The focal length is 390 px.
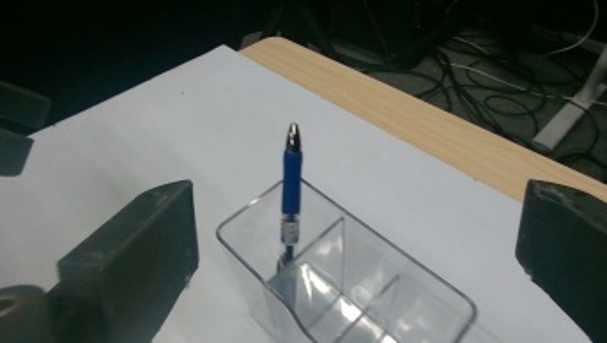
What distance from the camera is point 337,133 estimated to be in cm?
42.8

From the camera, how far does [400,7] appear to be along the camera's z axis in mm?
1536

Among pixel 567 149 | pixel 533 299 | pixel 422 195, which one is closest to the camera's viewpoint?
pixel 533 299

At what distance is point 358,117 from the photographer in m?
0.468

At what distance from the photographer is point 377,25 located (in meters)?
1.643

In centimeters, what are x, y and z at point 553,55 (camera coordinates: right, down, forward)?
(114.9, -53.4, 171.2)

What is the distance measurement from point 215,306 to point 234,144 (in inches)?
7.41

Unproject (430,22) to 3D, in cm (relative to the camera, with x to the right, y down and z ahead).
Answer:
(58.4, -68.4, 173.4)

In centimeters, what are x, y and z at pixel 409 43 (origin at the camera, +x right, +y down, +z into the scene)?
(45.5, -54.8, 162.7)

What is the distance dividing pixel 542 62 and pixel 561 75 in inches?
4.37

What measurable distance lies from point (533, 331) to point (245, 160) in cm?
29.5

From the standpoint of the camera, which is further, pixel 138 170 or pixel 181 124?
pixel 181 124

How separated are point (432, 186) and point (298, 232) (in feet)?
0.603

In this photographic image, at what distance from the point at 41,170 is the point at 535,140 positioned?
1.383 m

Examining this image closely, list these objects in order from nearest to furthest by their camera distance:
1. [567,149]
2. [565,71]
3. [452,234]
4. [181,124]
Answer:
[452,234], [181,124], [567,149], [565,71]

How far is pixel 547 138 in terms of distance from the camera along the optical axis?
1278 millimetres

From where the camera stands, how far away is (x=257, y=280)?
0.687 ft

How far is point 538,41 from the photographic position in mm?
1811

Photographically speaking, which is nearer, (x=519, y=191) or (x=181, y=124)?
(x=519, y=191)

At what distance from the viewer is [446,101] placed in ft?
4.981

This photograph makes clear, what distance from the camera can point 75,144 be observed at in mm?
441

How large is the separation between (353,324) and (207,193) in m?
0.187

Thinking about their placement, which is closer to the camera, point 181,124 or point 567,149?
point 181,124
